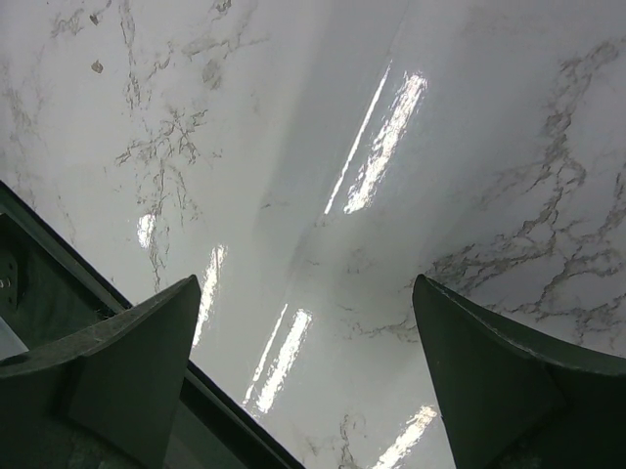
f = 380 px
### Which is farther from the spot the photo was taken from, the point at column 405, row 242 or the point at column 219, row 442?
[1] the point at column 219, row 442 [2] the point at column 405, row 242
1

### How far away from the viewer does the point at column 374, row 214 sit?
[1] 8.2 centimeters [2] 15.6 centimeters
2

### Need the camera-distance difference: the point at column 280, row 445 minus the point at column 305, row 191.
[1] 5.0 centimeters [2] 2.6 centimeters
1

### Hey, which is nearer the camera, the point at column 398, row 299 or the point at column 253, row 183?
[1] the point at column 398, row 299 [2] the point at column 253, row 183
1

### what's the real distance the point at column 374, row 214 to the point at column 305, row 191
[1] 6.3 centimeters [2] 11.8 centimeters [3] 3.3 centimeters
3

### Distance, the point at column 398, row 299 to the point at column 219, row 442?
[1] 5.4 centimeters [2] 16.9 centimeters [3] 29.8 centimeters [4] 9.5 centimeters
2

